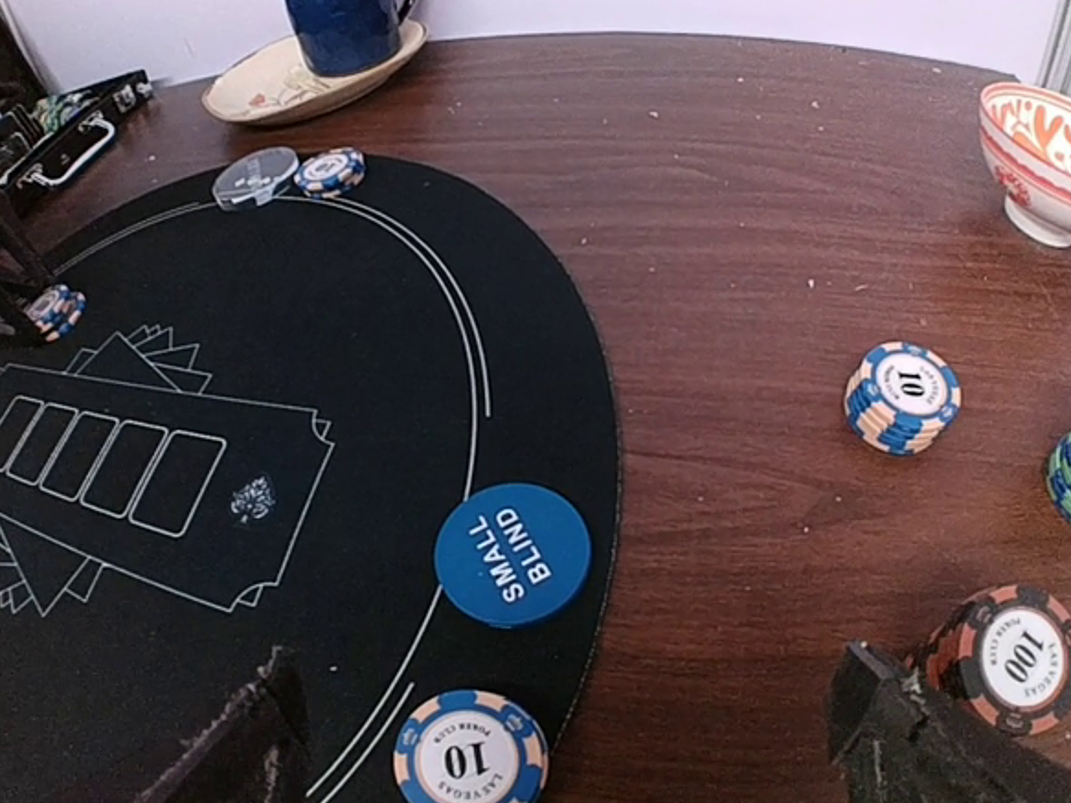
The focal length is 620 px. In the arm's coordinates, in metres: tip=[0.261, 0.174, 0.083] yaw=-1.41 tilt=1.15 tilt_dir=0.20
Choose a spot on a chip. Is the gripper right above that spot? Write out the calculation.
Chip: pixel (471, 752)
Where the gripper would land: (601, 747)
Gap right in the picture ≈ -0.033 m
Gap up in the picture ≈ -0.003 m
Picture right, in the arm's axes = (cos(yaw), sin(yaw)) = (cos(-1.41), sin(-1.41)) = (0.160, -0.987)
Picture up, in the arm's axes = (-sin(yaw), cos(yaw)) = (0.987, 0.160)
Move = gap right * picture right + gap up * picture up = -0.033 * (0.160, -0.987) + (-0.003) * (0.987, 0.160) = (-0.008, 0.032) m
New position = tip + move = (0.261, 0.174) + (-0.008, 0.032) = (0.253, 0.206) m
Distance to move = sqrt((-0.008)^2 + 0.032^2) = 0.033 m
Lined up (within 0.02 m)? 0.033 >= 0.02, so no
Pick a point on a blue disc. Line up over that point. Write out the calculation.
Blue disc: pixel (511, 559)
Where the gripper would land: (601, 747)
Gap right in the picture ≈ -0.025 m
Gap up in the picture ≈ 0.058 m
Picture right, in the arm's axes = (cos(yaw), sin(yaw)) = (cos(-1.41), sin(-1.41)) = (0.160, -0.987)
Picture up, in the arm's axes = (-sin(yaw), cos(yaw)) = (0.987, 0.160)
Move = gap right * picture right + gap up * picture up = -0.025 * (0.160, -0.987) + 0.058 * (0.987, 0.160) = (0.053, 0.034) m
New position = tip + move = (0.261, 0.174) + (0.053, 0.034) = (0.314, 0.208) m
Distance to move = sqrt(0.053^2 + 0.034^2) = 0.063 m
Lined up already (within 0.02 m)? 0.063 >= 0.02, so no
